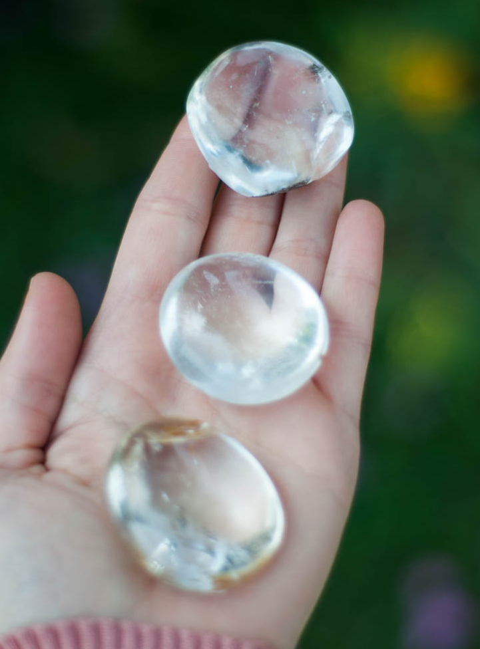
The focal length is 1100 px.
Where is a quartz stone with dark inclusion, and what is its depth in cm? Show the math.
Position in the image: (193, 505)
Edge pixels: (121, 441), (261, 566)
Size in the image = sqrt((261 - 121)^2 + (566 - 441)^2) = 188 px
Real size ≈ 3.9 cm
Depth = focal length * real size / size in the image = 1100 * 3.9 / 188 = 22.8 cm
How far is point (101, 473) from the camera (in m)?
0.233
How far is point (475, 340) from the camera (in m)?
0.336
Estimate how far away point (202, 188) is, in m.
0.269
